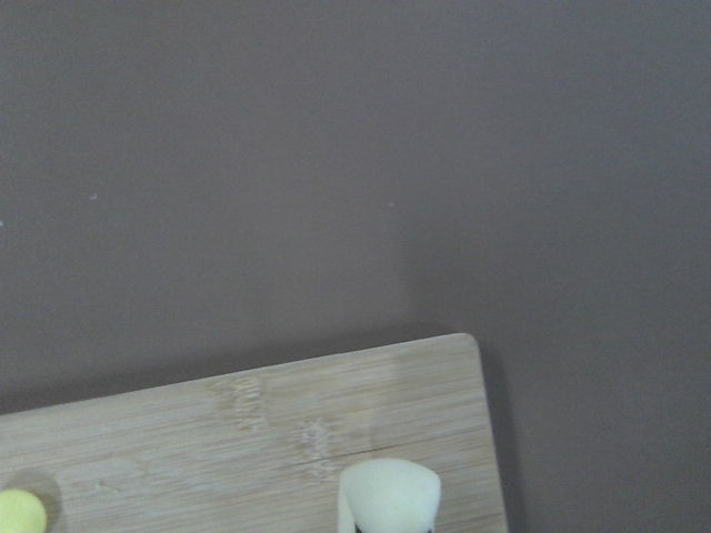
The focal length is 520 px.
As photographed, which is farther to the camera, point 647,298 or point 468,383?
point 647,298

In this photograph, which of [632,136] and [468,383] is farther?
[632,136]

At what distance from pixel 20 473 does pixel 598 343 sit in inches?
8.60

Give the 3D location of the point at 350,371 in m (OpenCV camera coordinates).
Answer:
(-0.002, 0.037, 0.186)

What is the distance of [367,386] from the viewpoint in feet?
0.608

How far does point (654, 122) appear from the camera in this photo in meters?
0.216

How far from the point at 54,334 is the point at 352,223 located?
121mm

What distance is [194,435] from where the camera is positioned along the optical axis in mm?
180

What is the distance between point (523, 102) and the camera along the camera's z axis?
0.697ft

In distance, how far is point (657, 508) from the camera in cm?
20.4

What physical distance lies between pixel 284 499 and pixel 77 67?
0.183 m

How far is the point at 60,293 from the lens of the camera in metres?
0.197

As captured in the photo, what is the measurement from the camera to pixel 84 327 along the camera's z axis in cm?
19.7

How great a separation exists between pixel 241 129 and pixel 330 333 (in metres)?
0.088

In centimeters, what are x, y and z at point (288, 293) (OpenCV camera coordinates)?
(-2.6, 0.9, 20.2)

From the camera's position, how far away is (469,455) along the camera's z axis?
0.186 metres

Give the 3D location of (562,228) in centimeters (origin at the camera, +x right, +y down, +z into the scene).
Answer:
(8.4, -1.7, 21.0)

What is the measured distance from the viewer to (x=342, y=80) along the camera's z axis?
0.685 feet

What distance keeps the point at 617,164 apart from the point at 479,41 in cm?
7.6

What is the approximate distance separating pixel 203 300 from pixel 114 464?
64 mm
